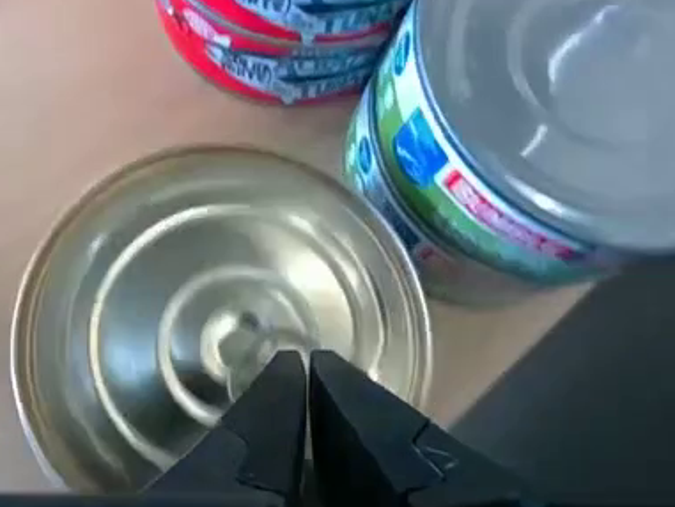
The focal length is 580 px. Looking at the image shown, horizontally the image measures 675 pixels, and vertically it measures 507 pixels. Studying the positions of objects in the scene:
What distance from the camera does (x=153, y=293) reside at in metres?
0.113

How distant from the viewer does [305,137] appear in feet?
0.578

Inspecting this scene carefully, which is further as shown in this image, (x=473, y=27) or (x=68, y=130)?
(x=68, y=130)

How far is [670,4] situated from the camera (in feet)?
0.443

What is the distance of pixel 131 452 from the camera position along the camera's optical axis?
105mm

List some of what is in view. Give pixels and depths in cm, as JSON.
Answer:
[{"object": "gold-lidded tin", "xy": [225, 328], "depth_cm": 11.6}]

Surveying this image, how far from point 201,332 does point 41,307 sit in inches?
1.25

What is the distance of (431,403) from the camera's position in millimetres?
162

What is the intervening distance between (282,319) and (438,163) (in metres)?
0.046

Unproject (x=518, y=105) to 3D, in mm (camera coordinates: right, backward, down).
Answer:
(35, -120, -29)

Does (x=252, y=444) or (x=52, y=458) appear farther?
(x=52, y=458)

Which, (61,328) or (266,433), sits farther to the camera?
(61,328)

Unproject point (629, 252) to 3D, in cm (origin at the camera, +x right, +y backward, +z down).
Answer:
(5.7, -12.1, 0.0)

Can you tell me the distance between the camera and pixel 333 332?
11.9cm

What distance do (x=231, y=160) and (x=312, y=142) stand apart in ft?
0.200

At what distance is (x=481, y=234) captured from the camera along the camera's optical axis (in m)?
0.129

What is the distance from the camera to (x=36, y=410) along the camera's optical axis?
9.9cm

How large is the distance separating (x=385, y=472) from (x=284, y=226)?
0.216ft
